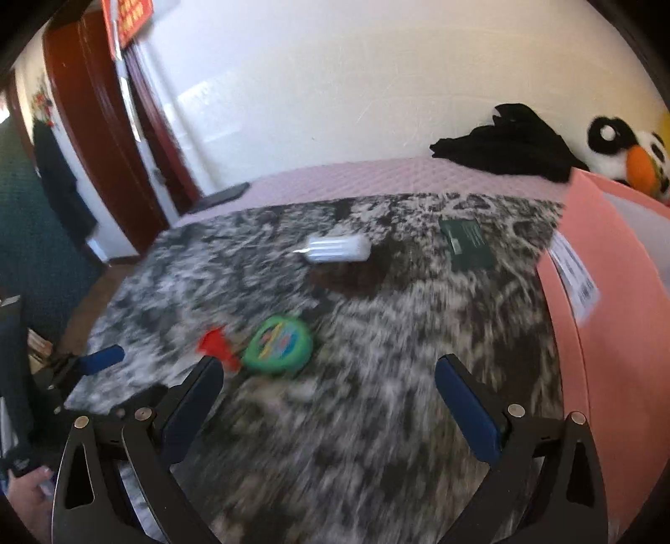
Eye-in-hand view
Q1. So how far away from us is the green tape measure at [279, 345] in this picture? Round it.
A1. Looks like 9 inches.

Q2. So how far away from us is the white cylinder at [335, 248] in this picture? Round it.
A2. Looks like 11 inches.

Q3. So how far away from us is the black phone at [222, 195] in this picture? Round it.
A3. Looks like 23 inches.

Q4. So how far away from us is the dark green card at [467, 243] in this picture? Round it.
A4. Looks like 11 inches.

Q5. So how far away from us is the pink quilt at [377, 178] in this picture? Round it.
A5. Looks like 17 inches.

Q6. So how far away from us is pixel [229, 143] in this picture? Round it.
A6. Looks like 26 inches.

